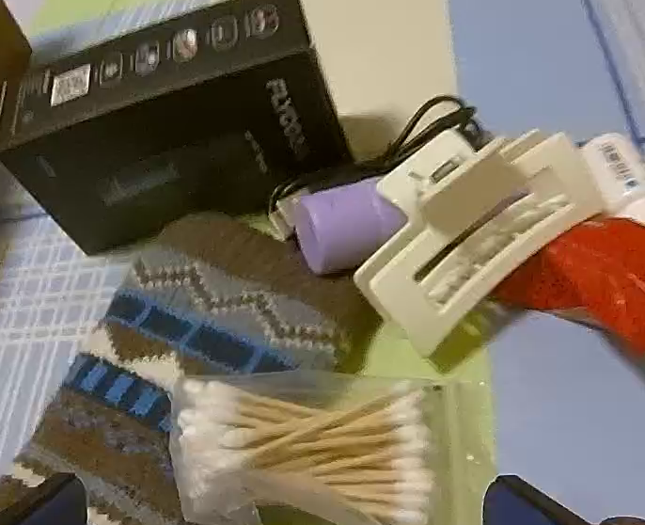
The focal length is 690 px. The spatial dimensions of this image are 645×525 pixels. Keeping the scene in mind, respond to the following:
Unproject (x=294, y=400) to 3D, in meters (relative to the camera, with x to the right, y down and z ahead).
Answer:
(-0.008, 0.041, 0.208)

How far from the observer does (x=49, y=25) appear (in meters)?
0.46

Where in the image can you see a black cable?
(428, 126)

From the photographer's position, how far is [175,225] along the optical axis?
0.28m

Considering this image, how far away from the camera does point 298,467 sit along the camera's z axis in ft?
0.63

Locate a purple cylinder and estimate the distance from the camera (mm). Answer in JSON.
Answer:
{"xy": [341, 223], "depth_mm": 243}

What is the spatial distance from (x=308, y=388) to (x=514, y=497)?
0.342ft

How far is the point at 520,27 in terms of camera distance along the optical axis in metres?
0.34

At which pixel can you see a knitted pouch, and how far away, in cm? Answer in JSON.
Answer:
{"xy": [173, 360], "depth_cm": 24.0}

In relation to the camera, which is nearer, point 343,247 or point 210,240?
point 343,247

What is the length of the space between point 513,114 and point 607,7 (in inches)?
4.04

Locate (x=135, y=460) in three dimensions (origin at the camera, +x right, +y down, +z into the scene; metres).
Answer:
(-0.060, 0.064, 0.217)

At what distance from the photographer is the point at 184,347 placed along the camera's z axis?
242mm

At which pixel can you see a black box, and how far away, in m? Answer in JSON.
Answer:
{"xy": [183, 116], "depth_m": 0.251}

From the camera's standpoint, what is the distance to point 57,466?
0.729ft

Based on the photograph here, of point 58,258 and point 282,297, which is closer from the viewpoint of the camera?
point 282,297

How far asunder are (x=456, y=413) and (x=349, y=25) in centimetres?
23.0

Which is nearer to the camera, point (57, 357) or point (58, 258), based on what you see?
point (57, 357)

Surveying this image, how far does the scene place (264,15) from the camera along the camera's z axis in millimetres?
250

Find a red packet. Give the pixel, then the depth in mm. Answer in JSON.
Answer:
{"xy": [614, 277], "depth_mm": 213}

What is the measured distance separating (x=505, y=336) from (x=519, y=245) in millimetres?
34

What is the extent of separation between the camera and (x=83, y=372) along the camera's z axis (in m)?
0.24
